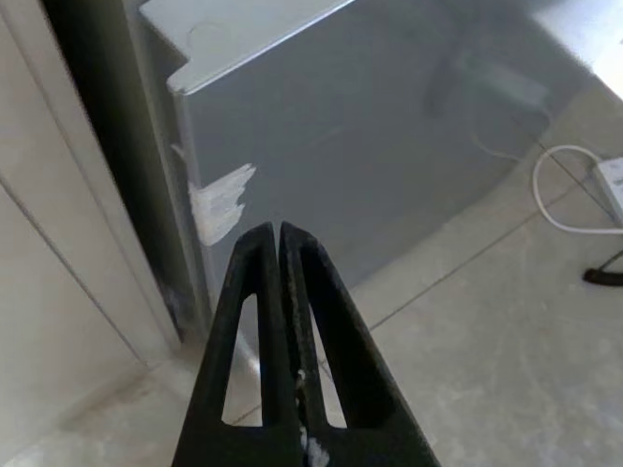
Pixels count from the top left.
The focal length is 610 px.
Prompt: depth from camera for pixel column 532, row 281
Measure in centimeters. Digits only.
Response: 110.9

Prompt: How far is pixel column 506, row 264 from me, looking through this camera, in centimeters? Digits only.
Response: 112.0

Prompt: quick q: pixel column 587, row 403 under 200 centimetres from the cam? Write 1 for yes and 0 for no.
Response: 1

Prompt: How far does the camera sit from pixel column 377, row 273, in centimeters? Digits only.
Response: 107.8

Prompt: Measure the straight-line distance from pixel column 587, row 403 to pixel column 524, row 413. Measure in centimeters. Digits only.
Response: 10.1

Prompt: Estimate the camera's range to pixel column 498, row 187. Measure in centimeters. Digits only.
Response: 119.2

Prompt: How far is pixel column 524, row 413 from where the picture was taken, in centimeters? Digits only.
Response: 100.4

